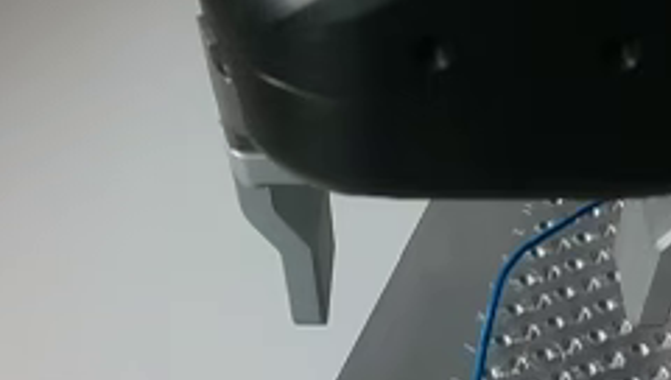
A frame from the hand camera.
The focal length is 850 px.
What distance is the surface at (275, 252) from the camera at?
Around 43.1 centimeters
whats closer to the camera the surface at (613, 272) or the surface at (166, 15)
The surface at (613, 272)
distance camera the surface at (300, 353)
Around 38.3 centimeters
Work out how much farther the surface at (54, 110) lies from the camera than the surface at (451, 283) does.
Around 10.6 centimeters
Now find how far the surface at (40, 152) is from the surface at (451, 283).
Around 23.8 centimeters
